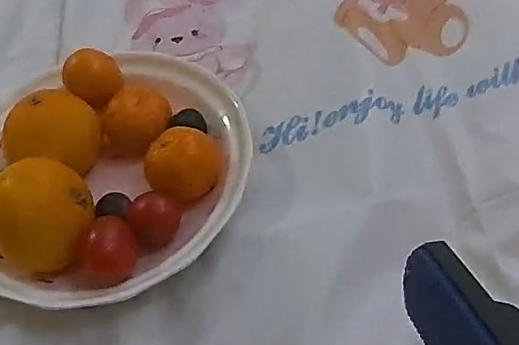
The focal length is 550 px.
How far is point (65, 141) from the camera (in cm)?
32.2
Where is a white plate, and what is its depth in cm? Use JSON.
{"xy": [180, 81], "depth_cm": 37.1}
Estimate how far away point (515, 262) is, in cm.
22.9
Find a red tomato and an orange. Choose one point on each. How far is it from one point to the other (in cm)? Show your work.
Red tomato: pixel (111, 249), depth ≈ 26.7 cm
Orange: pixel (51, 121), depth ≈ 32.3 cm
Gap across the image ≈ 7.5 cm
Depth gap = 32.3 - 26.7 = 5.6 cm
Distance = √(gap across the image² + depth gap²) = √(7.5² + 5.6²) = 9.4 cm
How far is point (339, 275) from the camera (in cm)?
24.4
